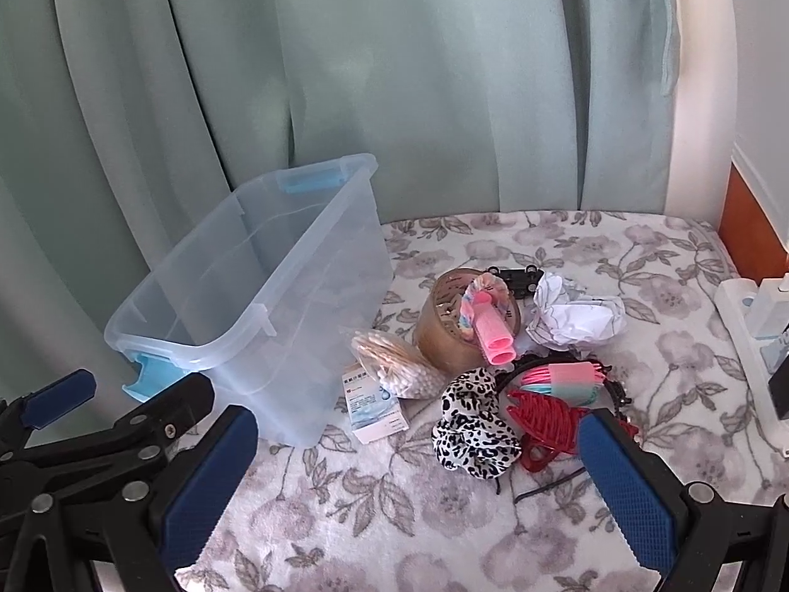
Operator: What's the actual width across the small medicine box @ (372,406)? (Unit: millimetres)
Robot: 40 millimetres
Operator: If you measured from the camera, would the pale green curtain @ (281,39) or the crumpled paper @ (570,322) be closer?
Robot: the crumpled paper
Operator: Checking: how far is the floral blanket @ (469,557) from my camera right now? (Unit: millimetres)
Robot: 224 millimetres
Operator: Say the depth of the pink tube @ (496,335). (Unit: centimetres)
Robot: 27.0 centimetres
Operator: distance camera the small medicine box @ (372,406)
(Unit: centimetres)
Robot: 31.9 centimetres
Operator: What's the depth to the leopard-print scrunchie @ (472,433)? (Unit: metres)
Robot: 0.256 metres
